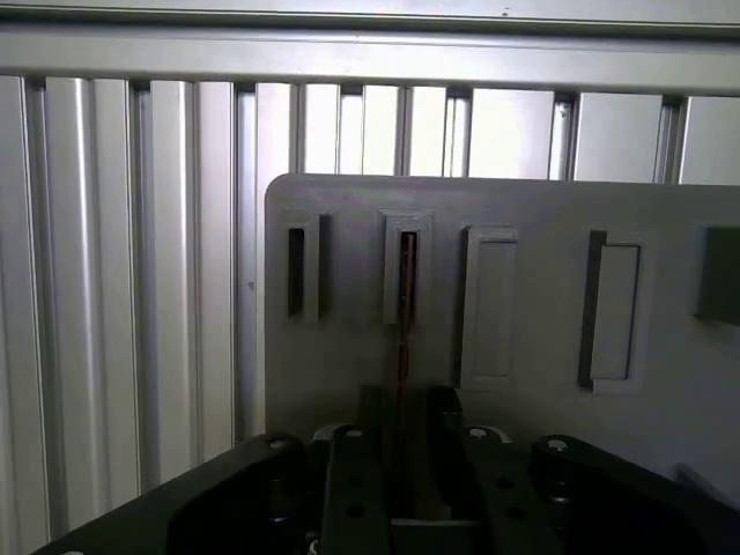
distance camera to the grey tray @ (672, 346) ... 17cm
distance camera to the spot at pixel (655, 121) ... 17cm
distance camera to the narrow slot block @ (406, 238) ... 16cm
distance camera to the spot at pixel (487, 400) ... 17cm
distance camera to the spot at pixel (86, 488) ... 19cm
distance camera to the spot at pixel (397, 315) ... 16cm
